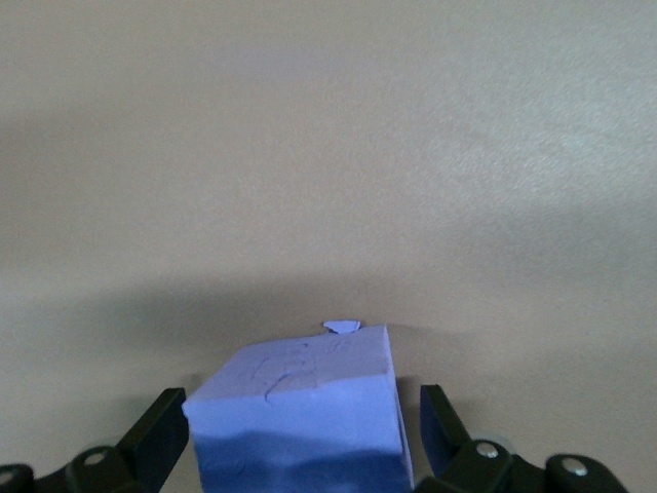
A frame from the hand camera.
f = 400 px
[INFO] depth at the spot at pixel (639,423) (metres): 0.150
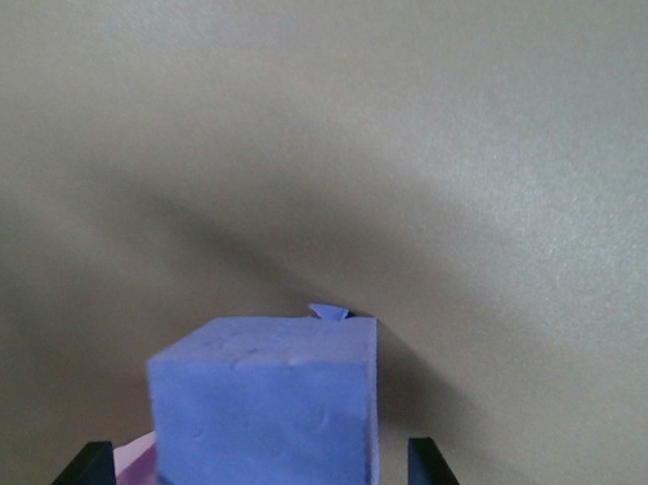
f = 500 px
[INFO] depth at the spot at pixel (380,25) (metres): 0.174
